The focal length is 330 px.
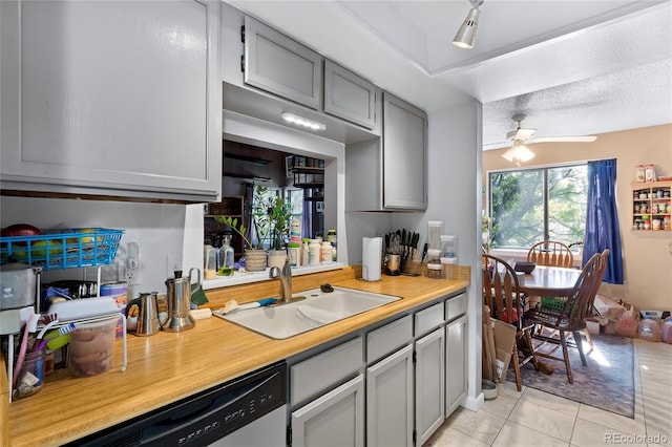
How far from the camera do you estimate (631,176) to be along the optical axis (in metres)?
3.95

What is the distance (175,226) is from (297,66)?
0.91m

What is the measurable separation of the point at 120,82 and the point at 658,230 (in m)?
5.11

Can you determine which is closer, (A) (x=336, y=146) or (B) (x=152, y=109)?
(B) (x=152, y=109)

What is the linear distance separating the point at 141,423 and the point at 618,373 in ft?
12.0

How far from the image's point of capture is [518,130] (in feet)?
10.4

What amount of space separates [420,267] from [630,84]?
88.1 inches

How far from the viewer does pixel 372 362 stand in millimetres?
1498

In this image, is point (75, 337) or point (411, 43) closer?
point (75, 337)

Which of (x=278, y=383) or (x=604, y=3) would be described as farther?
(x=604, y=3)

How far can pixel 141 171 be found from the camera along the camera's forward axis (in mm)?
1051

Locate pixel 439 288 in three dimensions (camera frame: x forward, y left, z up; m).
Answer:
(2.05, -0.64, -0.40)

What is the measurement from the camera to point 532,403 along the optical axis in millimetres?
2400

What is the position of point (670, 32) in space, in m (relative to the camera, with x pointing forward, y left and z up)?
(1.47, -1.47, 0.84)

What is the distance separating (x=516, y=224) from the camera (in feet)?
16.5

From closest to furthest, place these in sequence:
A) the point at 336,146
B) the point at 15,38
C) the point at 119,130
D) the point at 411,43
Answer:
the point at 15,38 → the point at 119,130 → the point at 411,43 → the point at 336,146

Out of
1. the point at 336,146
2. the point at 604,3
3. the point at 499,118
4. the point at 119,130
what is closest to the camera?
the point at 119,130

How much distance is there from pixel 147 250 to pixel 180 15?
2.87 ft

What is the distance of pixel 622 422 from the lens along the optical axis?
218cm

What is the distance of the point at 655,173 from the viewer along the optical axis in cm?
376

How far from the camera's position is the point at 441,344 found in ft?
6.57

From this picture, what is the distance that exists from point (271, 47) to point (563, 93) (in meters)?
2.63

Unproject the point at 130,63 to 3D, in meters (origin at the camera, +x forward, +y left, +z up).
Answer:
(1.02, 0.63, 0.49)
